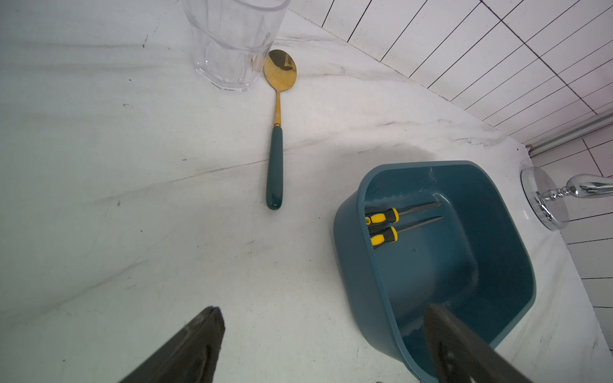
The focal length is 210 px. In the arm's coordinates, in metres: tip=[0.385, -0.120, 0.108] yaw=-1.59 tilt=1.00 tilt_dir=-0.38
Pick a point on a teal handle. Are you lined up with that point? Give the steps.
Teal handle: pixel (275, 160)
Where the gripper would land, going straight down: (260, 307)
Offset right in the picture ≈ -0.001 m
Offset up in the picture ≈ 0.121 m
Picture right, in the arm's axes = (cos(yaw), sin(yaw)) = (cos(-1.59), sin(-1.59)) = (-0.019, -1.000)
Picture up, in the arm's axes = (-sin(yaw), cos(yaw)) = (1.000, -0.019)
Move = offset right · picture right + offset up · picture up = -0.001 · (-0.019, -1.000) + 0.121 · (1.000, -0.019) = (0.121, -0.001) m
Target = tip + move = (0.385, -0.120) + (0.121, -0.001) = (0.506, -0.121) m
Length of the move = √(0.121² + (-0.001)²) = 0.121 m
Lined up (within 0.02 m)? 0.121 ≥ 0.02, so no
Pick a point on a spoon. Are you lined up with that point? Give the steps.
Spoon: pixel (279, 67)
Where the gripper would land, going straight down: (260, 307)
Offset right in the picture ≈ -0.009 m, after correcting for the viewing angle (in raw pixels, the point is right of the landing spot)
Offset up in the picture ≈ 0.230 m
Picture right, in the arm's axes = (cos(yaw), sin(yaw)) = (cos(-1.59), sin(-1.59)) = (-0.019, -1.000)
Picture up, in the arm's axes = (-sin(yaw), cos(yaw)) = (1.000, -0.019)
Move = offset right · picture right + offset up · picture up = -0.009 · (-0.019, -1.000) + 0.230 · (1.000, -0.019) = (0.230, 0.005) m
Target = tip + move = (0.385, -0.120) + (0.230, 0.005) = (0.615, -0.115) m
Length of the move = √(0.230² + 0.005²) = 0.230 m
Lined up (within 0.02 m)? 0.230 ≥ 0.02, so no
